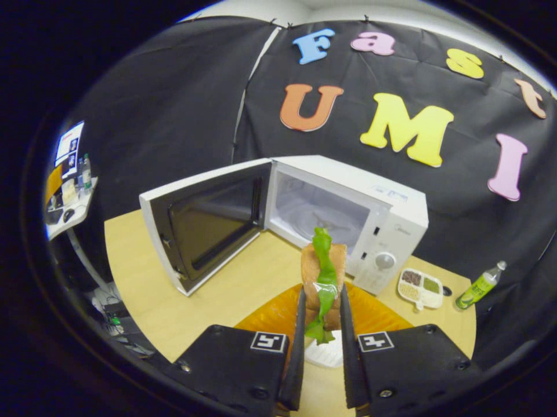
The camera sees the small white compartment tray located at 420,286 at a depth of 14.6 inches.
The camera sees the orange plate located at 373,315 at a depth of 3.2 inches.
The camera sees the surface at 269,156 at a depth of 35.6 inches.
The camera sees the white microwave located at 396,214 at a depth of 11.7 inches.
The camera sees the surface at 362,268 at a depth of 14.7 inches.
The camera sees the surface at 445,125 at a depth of 16.0 inches.
